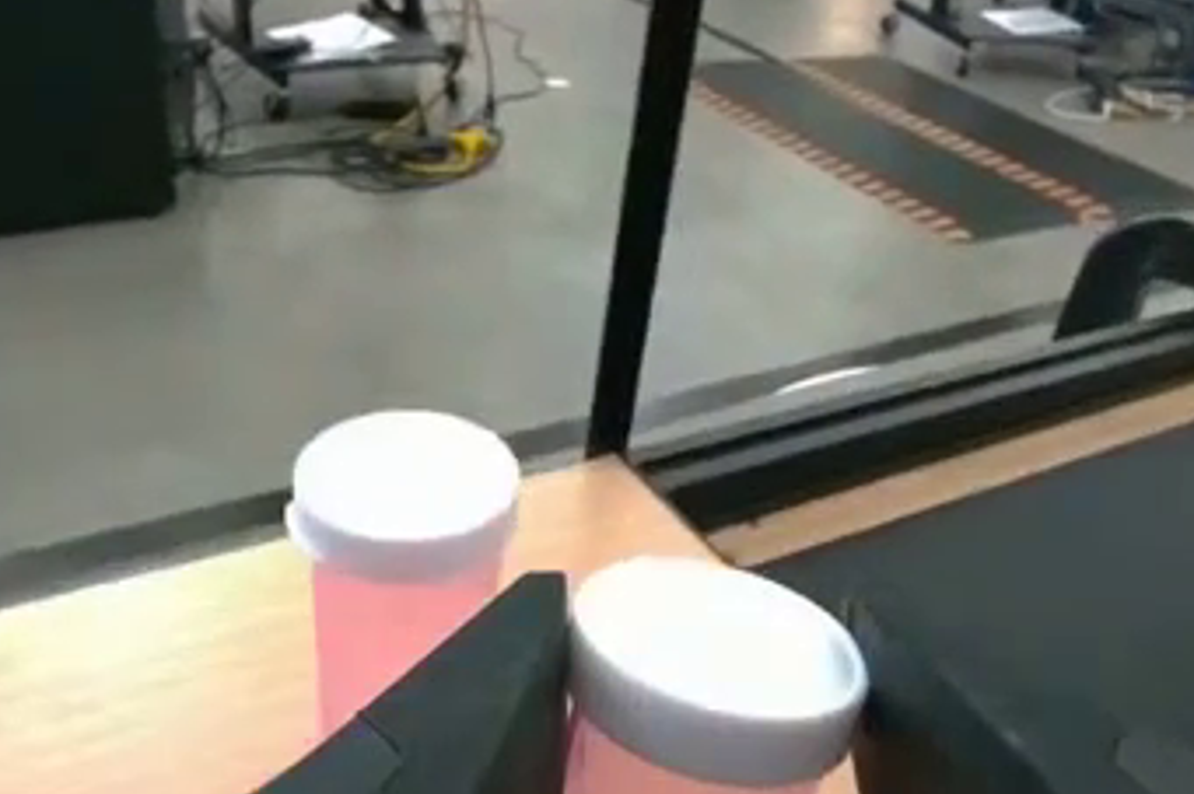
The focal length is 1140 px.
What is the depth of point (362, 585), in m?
0.130
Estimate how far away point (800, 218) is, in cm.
268.9
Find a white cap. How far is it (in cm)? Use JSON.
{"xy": [716, 662], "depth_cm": 9.3}
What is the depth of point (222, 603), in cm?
20.0
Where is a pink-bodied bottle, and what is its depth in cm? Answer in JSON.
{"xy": [404, 473], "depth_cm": 13.5}
